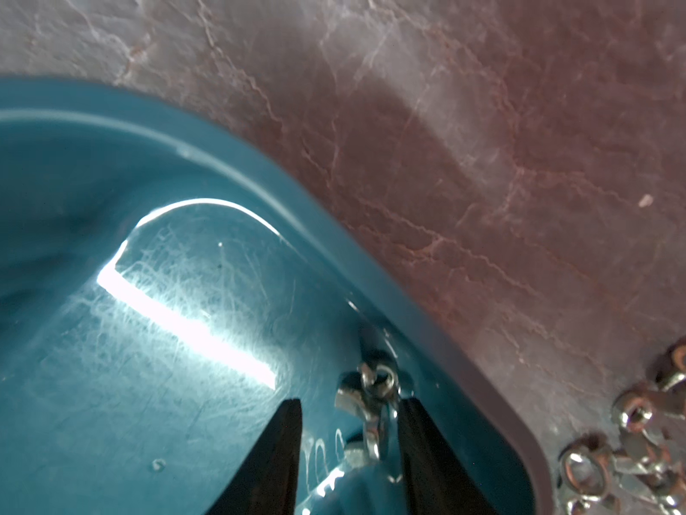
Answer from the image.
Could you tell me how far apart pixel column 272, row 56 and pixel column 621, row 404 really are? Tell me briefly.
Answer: 235 millimetres
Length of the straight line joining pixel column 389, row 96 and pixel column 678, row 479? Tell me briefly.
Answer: Approximately 246 millimetres.
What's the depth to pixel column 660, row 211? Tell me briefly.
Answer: About 139 millimetres from the camera.
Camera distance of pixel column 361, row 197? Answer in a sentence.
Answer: I'd estimate 118 millimetres.
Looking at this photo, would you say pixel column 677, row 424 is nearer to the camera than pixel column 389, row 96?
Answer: Nope.
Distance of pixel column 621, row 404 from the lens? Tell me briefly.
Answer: 158 millimetres.
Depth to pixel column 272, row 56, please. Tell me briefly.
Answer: About 102 millimetres.
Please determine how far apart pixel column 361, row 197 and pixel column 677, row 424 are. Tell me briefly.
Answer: Estimated: 221 millimetres.
